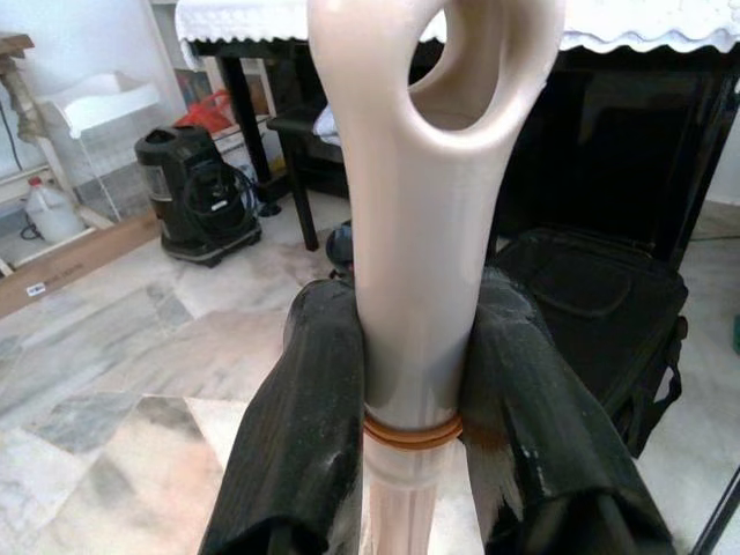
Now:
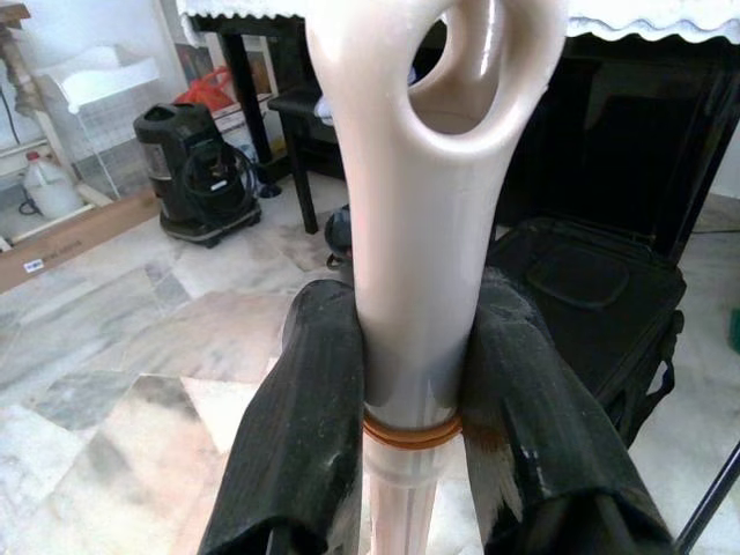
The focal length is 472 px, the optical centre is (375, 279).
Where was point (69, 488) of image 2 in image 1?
[72, 513]
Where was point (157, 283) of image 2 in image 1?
[159, 304]
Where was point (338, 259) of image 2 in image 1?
[340, 274]
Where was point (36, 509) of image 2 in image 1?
[38, 535]
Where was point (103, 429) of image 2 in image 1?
[106, 452]
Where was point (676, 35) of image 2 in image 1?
[666, 45]
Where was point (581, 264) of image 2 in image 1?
[582, 272]
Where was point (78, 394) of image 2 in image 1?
[80, 417]
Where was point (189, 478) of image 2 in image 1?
[193, 499]
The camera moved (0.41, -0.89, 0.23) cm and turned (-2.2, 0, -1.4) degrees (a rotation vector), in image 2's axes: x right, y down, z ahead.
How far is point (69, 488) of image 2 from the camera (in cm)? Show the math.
In image 1: (72, 513)
Lens distortion: small
Without the rotation = (72, 513) rotated by (2.2, 0, 1.4) degrees = (72, 484)
Shift in y = 484 - 488 = -4 px, too small to triangulate
Depth by eye: about 93.8 cm
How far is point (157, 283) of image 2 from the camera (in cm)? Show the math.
In image 1: (159, 304)
Lens distortion: small
Without the rotation = (159, 304) rotated by (2.2, 0, 1.4) degrees = (159, 281)
Shift in x = 159 - 157 = 2 px, too small to triangulate
Depth by eye: about 140.8 cm
